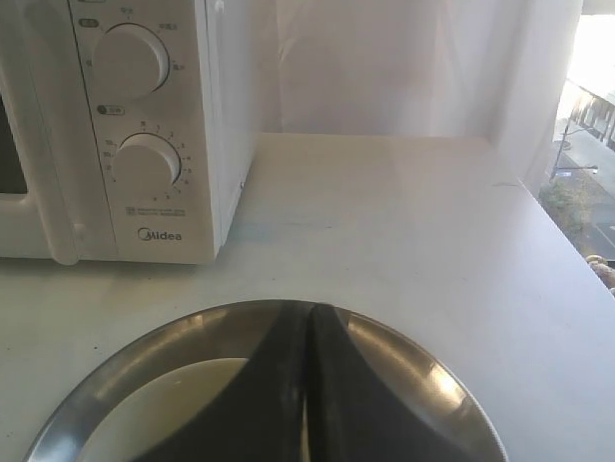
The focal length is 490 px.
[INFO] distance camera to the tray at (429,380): 0.336m.
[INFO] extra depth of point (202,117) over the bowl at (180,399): 0.121m.
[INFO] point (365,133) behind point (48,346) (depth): 0.483m.
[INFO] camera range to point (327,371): 0.086m.
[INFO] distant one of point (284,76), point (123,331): Point (284,76).
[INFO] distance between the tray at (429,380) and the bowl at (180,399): 0.176m.
